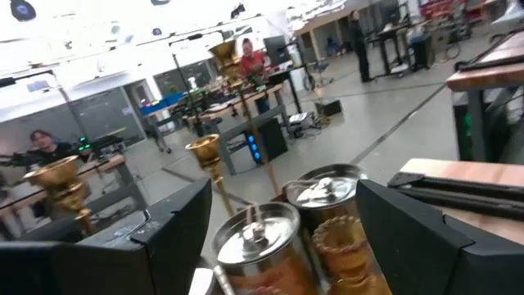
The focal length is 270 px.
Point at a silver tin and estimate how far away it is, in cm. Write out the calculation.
Location: (259, 251)
Endpoints: (219, 265), (303, 246)
Apparent size = sqrt((303 - 219)^2 + (265 - 246)^2) = 86 px
Actual size ≈ 6.5 cm
Distance = focal length * actual size / apparent size = 270 * 6.5 / 86 = 20.4 cm
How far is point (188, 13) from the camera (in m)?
4.306
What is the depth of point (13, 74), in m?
3.372
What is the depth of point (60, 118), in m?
3.456
